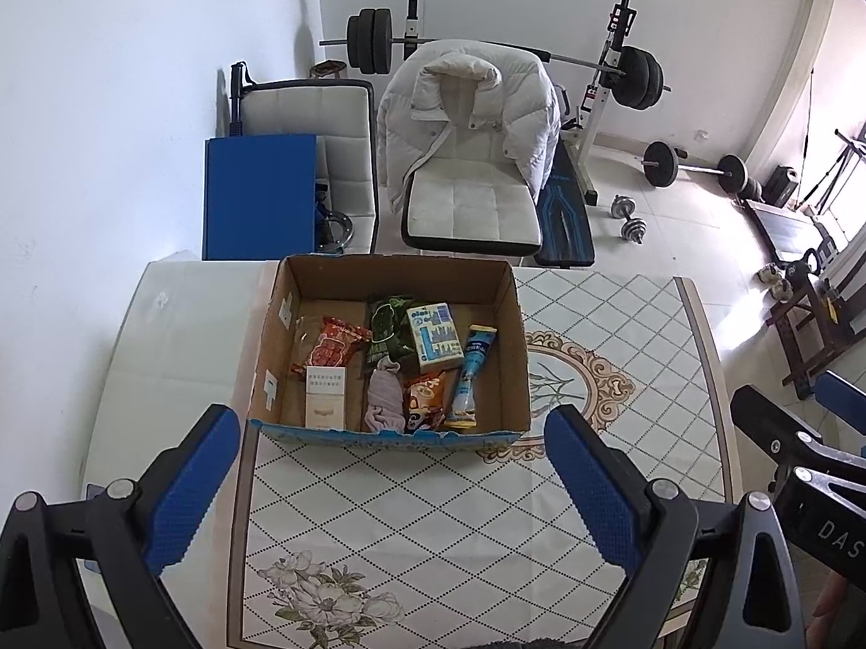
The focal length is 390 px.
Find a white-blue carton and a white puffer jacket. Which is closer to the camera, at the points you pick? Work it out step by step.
White-blue carton: pixel (433, 337), depth ≈ 53.9 cm
White puffer jacket: pixel (529, 104), depth ≈ 106.7 cm
Compare the depths: 53.9 < 106.7
Closer to the camera: white-blue carton
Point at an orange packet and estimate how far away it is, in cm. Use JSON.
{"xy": [424, 399], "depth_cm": 49.0}
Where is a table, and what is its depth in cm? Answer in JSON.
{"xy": [400, 529], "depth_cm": 44.4}
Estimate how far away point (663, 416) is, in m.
0.506
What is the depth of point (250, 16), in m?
0.943
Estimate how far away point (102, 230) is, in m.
0.550
